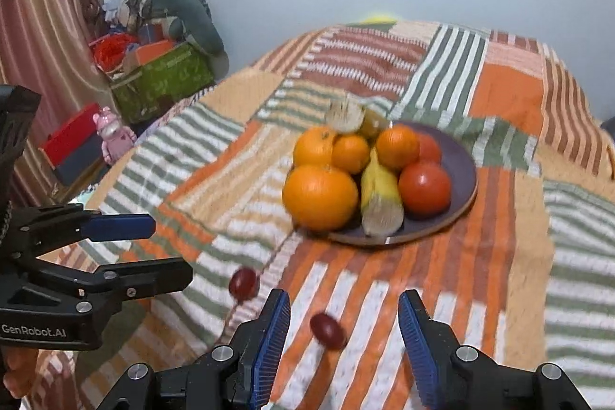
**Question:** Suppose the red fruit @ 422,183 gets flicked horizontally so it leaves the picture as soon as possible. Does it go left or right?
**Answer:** Right.

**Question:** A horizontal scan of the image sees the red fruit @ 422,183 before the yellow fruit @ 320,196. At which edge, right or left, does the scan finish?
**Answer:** Left.

